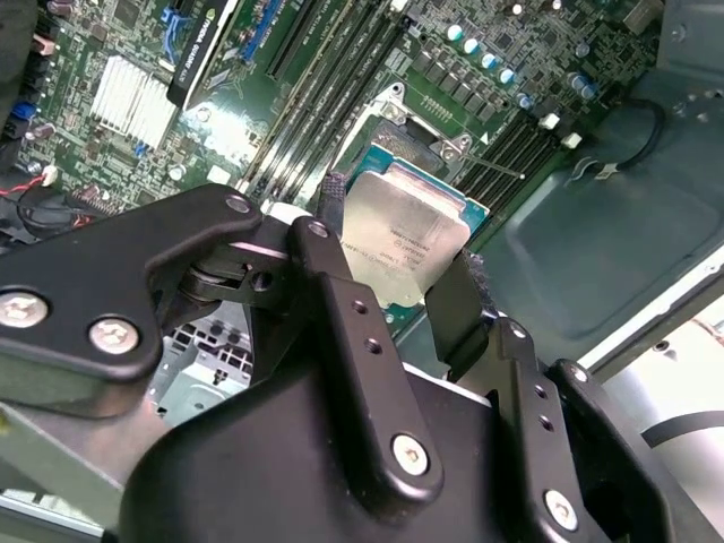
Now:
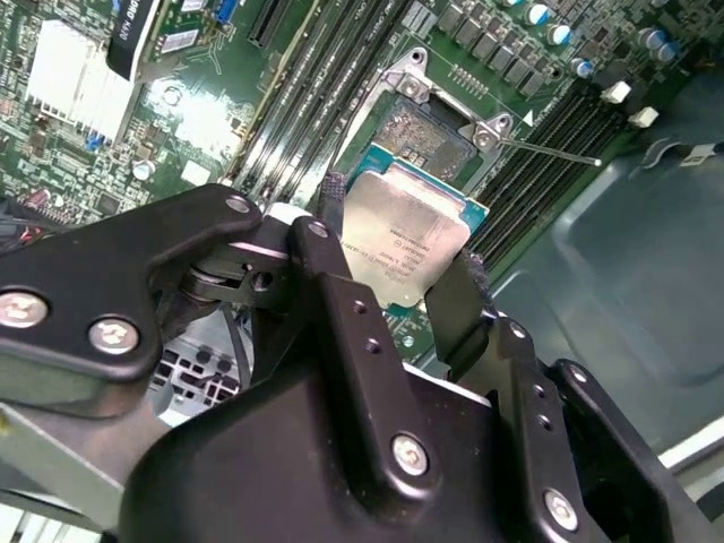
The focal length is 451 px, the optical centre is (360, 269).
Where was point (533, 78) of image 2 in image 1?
[486, 108]
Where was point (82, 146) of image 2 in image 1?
[128, 152]
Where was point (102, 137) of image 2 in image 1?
[147, 146]
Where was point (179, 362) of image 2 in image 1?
[196, 333]
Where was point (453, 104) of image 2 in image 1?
[424, 126]
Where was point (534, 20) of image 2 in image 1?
[485, 65]
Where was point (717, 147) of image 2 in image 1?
[619, 166]
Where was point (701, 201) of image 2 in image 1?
[605, 206]
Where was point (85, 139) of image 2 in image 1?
[131, 147]
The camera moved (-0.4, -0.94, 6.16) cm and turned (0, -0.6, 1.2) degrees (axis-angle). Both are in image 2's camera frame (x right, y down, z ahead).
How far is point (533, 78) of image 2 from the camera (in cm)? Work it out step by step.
Same point in image 1: (486, 108)
Lens distortion: small
With the camera's turn undone = (486, 108) rotated by (0, 0.6, -1.2) degrees = (488, 105)
Shift in x = 488 − 533 = -45 px
Pixels from centre = 488 − 360 = 128 px
Depth = (focal length × move right − pixels from centre × move ahead) ÷ shift = (451 × (-0.4) − 128 × 6.16) ÷ (-45) = (-180.4 − 788.48) ÷ (-45) = -968.88 ÷ (-45) = 21.5 cm
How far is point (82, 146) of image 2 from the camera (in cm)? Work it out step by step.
Same point in image 1: (128, 152)
Lens distortion: small
With the camera's turn undone = (128, 152) rotated by (0, 0.6, -1.2) degrees = (132, 157)
Shift in x = 132 − 82 = 50 px
Pixels from centre = 132 − 360 = -228 px
Depth = (focal length × move right − pixels from centre × move ahead) ÷ shift = (451 × (-0.4) − (-228) × 6.16) ÷ 50 = (-180.4 − (-1404.48)) ÷ 50 = 1224.08 ÷ 50 = 24.5 cm
